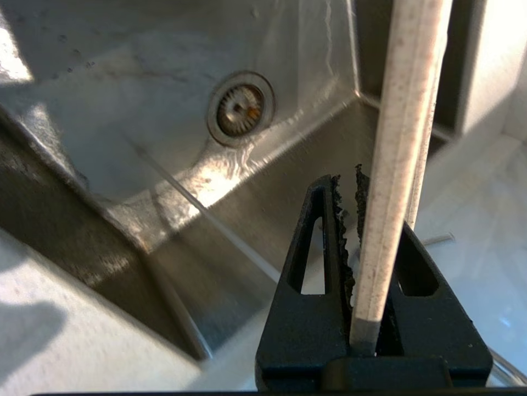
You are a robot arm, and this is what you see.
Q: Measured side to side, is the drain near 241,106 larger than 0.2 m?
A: no
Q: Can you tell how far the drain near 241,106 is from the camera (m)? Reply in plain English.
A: Somewhere near 0.518 m.
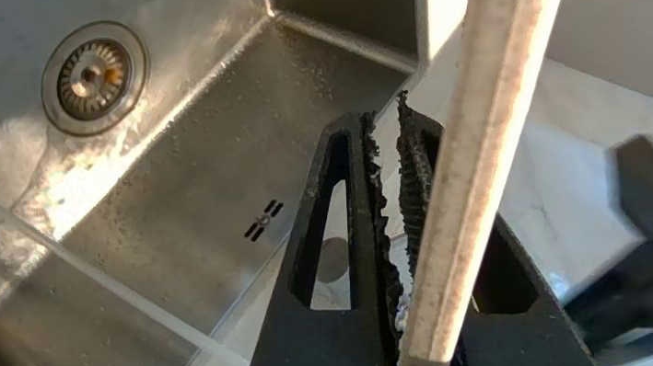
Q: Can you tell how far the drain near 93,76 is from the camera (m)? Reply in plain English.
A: Somewhere near 0.565 m.
